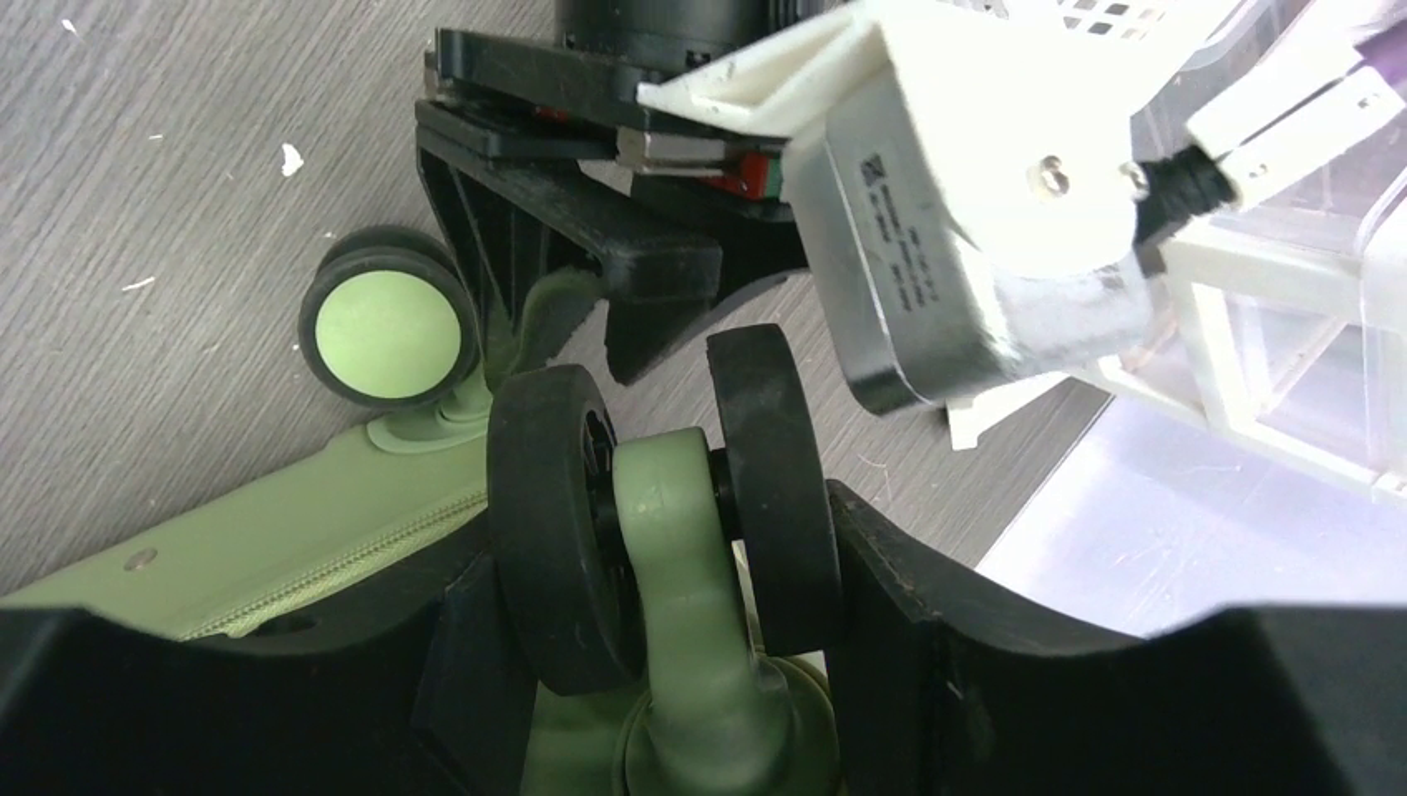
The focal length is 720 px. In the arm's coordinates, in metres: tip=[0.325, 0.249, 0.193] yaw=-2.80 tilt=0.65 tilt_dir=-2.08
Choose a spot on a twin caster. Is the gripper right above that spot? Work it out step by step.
Twin caster: pixel (772, 481)
Going straight down, the gripper lands at: (467, 279)
Error right in the picture: about -0.006 m (measured parallel to the ground, though from here the point appears right of the landing spot)
Error up in the picture: about 0.027 m (measured parallel to the ground, though from here the point appears below the landing spot)
Picture right, in the arm's axes = (cos(yaw), sin(yaw)) = (cos(-2.80), sin(-2.80)) = (-0.942, -0.335)
Picture up, in the arm's axes = (-sin(yaw), cos(yaw)) = (0.335, -0.942)
Move = error right * picture right + error up * picture up = -0.006 * (-0.942, -0.335) + 0.027 * (0.335, -0.942) = (0.015, -0.023) m
Target = tip + move = (0.325, 0.249) + (0.015, -0.023) = (0.340, 0.226) m
Length of the move = sqrt(0.015^2 + (-0.023)^2) = 0.027 m
Lined up (within 0.02 m)? 0.027 >= 0.02, so no
